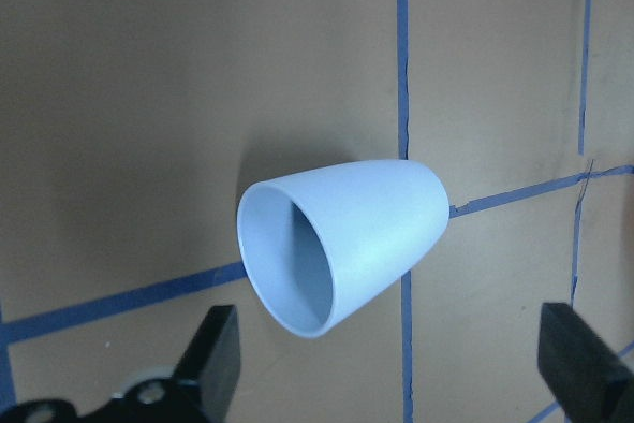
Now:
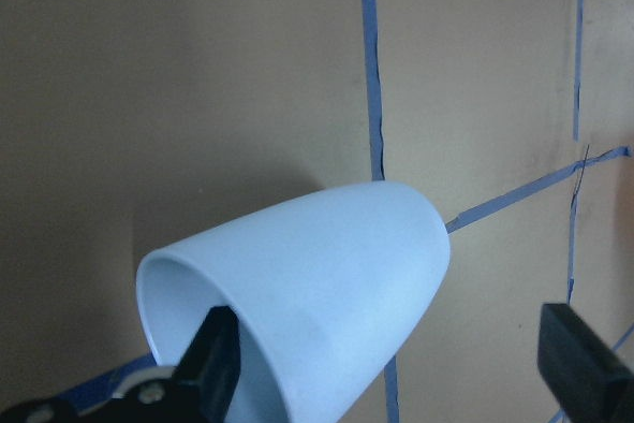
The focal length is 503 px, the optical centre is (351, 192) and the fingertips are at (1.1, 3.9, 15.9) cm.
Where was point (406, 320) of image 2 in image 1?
[410, 248]
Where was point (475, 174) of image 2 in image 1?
[484, 171]
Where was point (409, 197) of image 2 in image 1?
[424, 172]
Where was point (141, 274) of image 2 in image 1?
[244, 199]
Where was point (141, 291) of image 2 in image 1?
[241, 211]
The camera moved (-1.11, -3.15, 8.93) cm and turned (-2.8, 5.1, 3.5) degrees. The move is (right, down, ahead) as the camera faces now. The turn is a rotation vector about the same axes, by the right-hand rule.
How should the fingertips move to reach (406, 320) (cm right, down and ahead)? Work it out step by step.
Same point in image 1: (410, 248)
Lens distortion: small
Without the rotation = (410, 248) rotated by (2.8, -5.1, -3.5) degrees = (367, 221)
Parallax in y = 221 - 320 = -99 px
Pixels from centre = 221 - 192 = 29 px
Depth = (focal length × move down - pixels from centre × move ahead) / parallax = (503 × (-3.15) - 29 × 8.93) / (-99) = (-1584.45 - 258.97) / (-99) = -1843.42 / (-99) = 18.6 cm
Right of the camera = (x - centre x) × depth / focal length = (406 - 351) × 18.6 / 503 = 2.0 cm
Down from the camera = (y - centre y) × depth / focal length = (320 - 192) × 18.6 / 503 = 4.7 cm
From the fingertips = (right, down, depth) - fingertips = (2.0, 4.7, 18.6) - (1.1, 3.9, 15.9) = (0.9, 0.8, 2.7) cm
If I closed now, would that point be between the fingertips? no
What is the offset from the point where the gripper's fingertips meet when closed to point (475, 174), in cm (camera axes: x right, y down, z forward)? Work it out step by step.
Same point in image 1: (484, 171)
Lens distortion: small
Without the rotation = (484, 171) rotated by (2.8, -5.1, -3.5) degrees = (435, 140)
Parallax in x = 435 - 475 = -40 px
Pixels from centre = 435 - 351 = 84 px
Depth = (focal length × move right - pixels from centre × move ahead) / parallax = (503 × (-1.11) - 84 × 8.93) / (-40) = (-558.33 - 750.12) / (-40) = -1308.45 / (-40) = 32.7 cm
Right of the camera = (x - centre x) × depth / focal length = (475 - 351) × 32.7 / 503 = 8.1 cm
Down from the camera = (y - centre y) × depth / focal length = (174 - 192) × 32.7 / 503 = -1.2 cm
From the fingertips = (right, down, depth) - fingertips = (8.1, -1.2, 32.7) - (1.1, 3.9, 15.9) = (7.0, -5.1, 16.8) cm
If I closed now, would that point be between the fingertips? no
